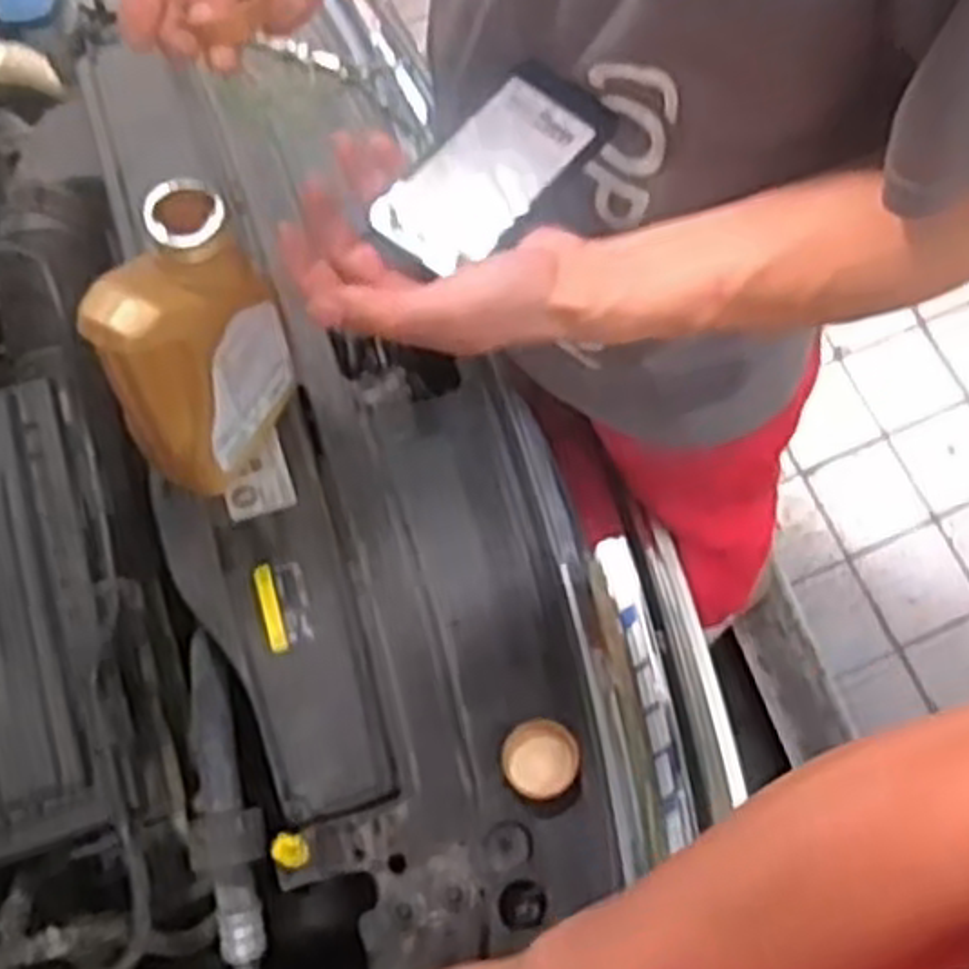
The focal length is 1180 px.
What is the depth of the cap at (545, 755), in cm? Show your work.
Edge pixels: (539, 717), (539, 803)
Physical size ≈ 5.8 cm
Apparent size = 803 - 717 = 86 px
Distance from the camera = focal length × physical size / apparent size = 1180 × 5.8 / 86 = 79.6 cm
